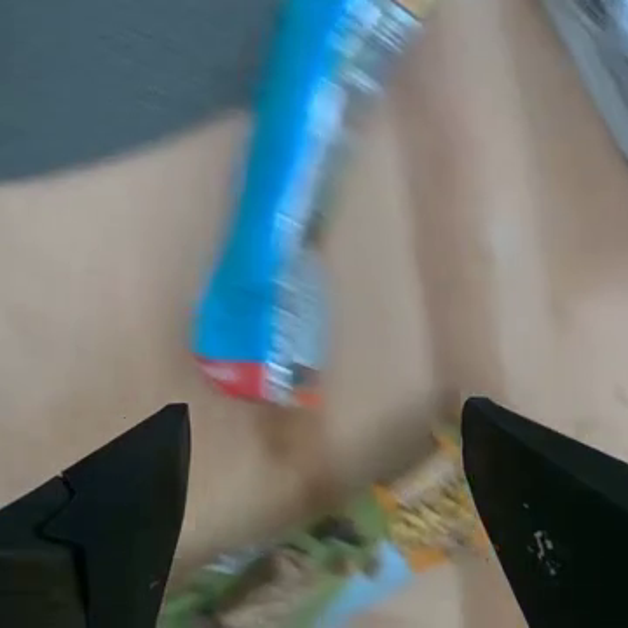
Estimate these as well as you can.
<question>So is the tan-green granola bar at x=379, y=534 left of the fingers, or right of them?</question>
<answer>Looks like right.</answer>
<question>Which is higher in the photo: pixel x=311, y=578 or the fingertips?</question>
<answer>In the photo, the fingertips appear higher than pixel x=311, y=578.</answer>
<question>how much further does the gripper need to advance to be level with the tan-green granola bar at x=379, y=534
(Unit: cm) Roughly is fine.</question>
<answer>3 cm forward.</answer>
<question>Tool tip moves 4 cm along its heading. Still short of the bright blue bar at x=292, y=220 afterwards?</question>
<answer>Yes.</answer>
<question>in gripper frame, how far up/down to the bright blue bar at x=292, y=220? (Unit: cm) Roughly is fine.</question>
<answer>In the gripper's frame, the vertical correction needed to align with the bright blue bar at x=292, y=220 is 3 cm up.</answer>
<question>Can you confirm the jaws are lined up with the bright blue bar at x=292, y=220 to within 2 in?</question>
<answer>Yes.</answer>
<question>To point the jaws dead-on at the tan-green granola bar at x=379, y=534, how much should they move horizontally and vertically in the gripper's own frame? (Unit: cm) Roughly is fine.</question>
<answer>Move the gripper 2 cm right and 5 cm down.</answer>
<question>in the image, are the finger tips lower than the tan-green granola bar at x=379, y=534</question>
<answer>No.</answer>
